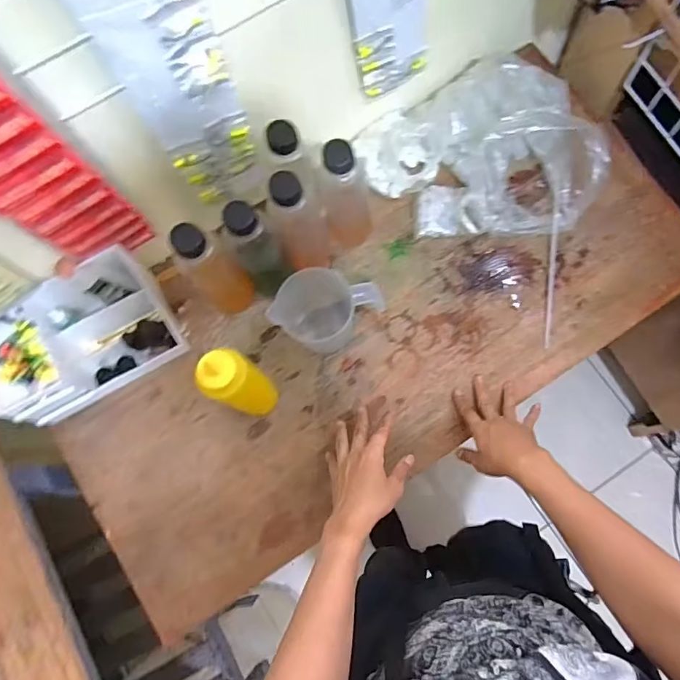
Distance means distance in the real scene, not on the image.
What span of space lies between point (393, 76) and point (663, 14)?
1.276 feet

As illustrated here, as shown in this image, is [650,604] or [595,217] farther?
[595,217]

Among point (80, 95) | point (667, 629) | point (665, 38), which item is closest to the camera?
point (667, 629)

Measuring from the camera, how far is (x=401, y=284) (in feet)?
2.472

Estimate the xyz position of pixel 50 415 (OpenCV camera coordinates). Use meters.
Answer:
(-0.388, 0.108, 0.701)

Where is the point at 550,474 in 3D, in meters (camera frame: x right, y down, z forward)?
(0.235, 0.150, 0.504)

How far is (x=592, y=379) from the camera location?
4.478ft

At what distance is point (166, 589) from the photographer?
0.655 m

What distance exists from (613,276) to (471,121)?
0.316 metres

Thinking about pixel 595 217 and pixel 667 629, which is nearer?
pixel 667 629

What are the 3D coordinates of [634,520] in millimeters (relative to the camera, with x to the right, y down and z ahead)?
(864, 528, 1290)

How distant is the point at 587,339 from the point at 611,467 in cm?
86.5

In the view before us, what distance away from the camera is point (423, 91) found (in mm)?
772

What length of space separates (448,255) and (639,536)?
0.484 meters

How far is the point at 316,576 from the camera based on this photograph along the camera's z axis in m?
0.480

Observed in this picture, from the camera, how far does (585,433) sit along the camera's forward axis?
138.5cm

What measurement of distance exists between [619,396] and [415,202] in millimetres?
976

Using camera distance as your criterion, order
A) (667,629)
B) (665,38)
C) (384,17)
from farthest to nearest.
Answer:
(665,38)
(384,17)
(667,629)

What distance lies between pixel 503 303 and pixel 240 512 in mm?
490

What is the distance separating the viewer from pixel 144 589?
0.656 meters

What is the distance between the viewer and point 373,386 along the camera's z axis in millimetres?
713

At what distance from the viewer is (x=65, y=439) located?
0.735 metres

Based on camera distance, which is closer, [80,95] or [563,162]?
[80,95]
